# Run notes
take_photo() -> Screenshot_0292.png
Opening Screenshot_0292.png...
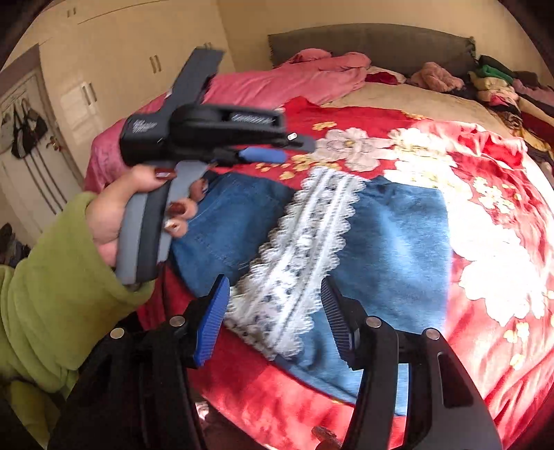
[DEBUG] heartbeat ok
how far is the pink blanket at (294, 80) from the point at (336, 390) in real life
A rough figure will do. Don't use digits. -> ninety centimetres
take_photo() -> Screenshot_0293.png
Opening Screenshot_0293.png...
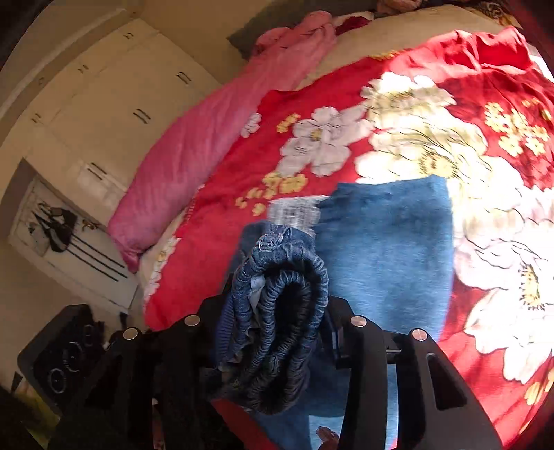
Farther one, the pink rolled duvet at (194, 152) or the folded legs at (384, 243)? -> the pink rolled duvet
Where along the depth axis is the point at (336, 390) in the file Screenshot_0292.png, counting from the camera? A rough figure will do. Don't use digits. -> twelve centimetres
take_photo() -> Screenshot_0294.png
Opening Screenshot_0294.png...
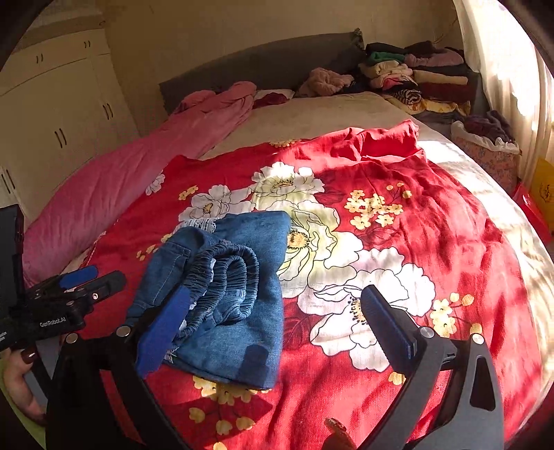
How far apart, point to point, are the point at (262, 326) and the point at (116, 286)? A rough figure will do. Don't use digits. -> fourteen centimetres
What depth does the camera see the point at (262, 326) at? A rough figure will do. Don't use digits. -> nineteen centimetres
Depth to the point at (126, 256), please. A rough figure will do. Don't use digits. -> thirty-seven centimetres
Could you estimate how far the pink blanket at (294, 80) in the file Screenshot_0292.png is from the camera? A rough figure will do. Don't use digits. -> sixty-nine centimetres
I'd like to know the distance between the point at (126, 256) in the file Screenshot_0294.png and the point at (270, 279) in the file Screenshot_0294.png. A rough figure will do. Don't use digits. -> thirty-five centimetres
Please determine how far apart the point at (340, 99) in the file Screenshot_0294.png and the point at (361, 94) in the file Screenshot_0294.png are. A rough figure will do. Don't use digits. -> twenty centimetres
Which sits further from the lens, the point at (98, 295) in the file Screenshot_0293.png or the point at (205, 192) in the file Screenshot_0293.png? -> the point at (98, 295) in the file Screenshot_0293.png
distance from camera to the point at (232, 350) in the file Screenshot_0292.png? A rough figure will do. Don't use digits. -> sixteen centimetres
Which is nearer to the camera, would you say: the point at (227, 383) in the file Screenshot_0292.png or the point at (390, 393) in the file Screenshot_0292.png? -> the point at (390, 393) in the file Screenshot_0292.png
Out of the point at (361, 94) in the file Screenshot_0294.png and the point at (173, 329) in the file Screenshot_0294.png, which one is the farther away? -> the point at (361, 94) in the file Screenshot_0294.png
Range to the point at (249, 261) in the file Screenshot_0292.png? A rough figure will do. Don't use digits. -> twenty-one centimetres
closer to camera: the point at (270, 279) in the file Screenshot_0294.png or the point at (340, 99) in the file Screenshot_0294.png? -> the point at (270, 279) in the file Screenshot_0294.png
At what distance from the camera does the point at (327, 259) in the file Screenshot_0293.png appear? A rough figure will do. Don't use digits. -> sixteen centimetres
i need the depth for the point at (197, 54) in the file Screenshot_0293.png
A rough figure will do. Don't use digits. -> one hundred ninety-nine centimetres
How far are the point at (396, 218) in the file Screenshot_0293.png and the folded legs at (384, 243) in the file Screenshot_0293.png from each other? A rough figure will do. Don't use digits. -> two centimetres
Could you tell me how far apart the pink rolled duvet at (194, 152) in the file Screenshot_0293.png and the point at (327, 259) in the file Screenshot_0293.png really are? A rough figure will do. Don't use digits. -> fifty-six centimetres
